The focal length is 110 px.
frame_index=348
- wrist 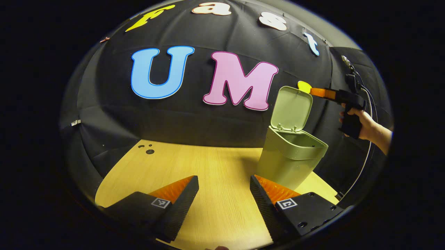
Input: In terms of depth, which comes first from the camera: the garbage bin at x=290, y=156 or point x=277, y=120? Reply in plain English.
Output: Closer: the garbage bin at x=290, y=156
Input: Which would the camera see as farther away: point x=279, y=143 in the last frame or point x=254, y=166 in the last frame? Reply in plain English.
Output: I think point x=254, y=166 in the last frame.
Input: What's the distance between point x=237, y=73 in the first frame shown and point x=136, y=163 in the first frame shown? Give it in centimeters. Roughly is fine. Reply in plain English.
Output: Looks like 70 centimetres.
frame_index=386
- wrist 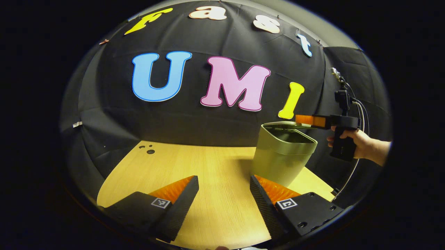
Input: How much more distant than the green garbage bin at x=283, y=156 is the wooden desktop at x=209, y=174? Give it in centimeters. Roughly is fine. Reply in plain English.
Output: Around 17 centimetres deeper.
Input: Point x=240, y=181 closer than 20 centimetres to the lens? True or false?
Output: False.
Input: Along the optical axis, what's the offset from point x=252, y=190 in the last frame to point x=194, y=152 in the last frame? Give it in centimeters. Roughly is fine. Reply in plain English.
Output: Something like 51 centimetres.
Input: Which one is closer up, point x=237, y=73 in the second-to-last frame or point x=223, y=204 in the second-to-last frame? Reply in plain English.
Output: Point x=223, y=204 in the second-to-last frame is closer to the camera.
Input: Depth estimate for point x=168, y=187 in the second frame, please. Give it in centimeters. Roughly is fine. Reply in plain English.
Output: 10 centimetres from the camera.
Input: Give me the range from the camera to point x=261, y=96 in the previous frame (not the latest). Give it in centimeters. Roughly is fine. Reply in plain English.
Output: Looks like 52 centimetres.
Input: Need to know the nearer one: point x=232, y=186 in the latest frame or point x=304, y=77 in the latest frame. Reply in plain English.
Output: Point x=232, y=186 in the latest frame, by the look of it.
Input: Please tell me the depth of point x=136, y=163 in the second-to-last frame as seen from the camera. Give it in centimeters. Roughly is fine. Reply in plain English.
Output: Its depth is about 41 centimetres.
